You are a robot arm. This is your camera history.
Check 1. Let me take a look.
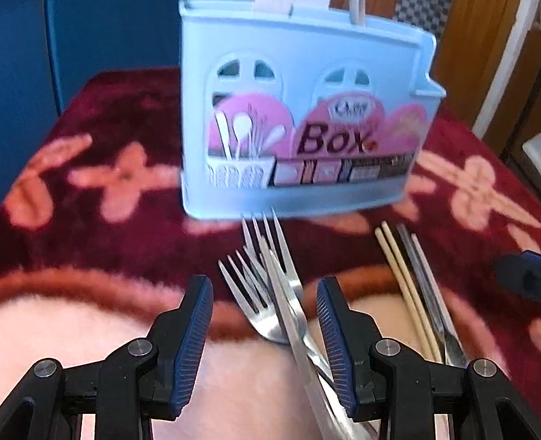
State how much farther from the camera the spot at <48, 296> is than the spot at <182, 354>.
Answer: Roughly 72 mm.
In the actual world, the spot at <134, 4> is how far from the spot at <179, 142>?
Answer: Roughly 604 mm.
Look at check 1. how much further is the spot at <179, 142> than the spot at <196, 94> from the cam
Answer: Roughly 126 mm.
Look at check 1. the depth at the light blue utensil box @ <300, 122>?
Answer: Roughly 190 mm.
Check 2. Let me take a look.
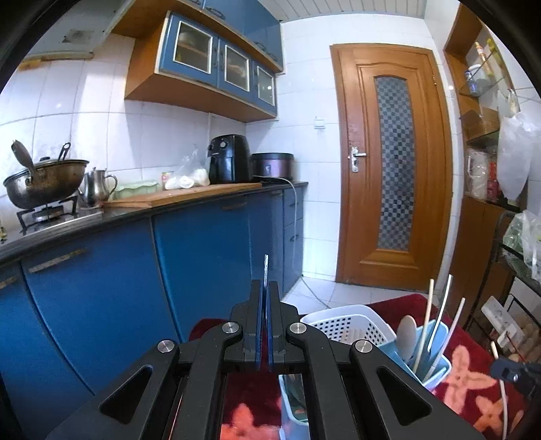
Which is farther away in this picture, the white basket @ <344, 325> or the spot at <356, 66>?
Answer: The spot at <356, 66>.
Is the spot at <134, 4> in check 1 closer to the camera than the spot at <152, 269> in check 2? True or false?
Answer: False.
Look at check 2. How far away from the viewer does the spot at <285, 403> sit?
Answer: Roughly 114 mm.
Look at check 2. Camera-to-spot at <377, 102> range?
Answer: Roughly 1104 mm.
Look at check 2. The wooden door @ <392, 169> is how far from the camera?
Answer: Roughly 1204 mm.
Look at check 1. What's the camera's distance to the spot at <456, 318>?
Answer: Roughly 185 mm.
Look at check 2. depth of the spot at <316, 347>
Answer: Roughly 66 mm.
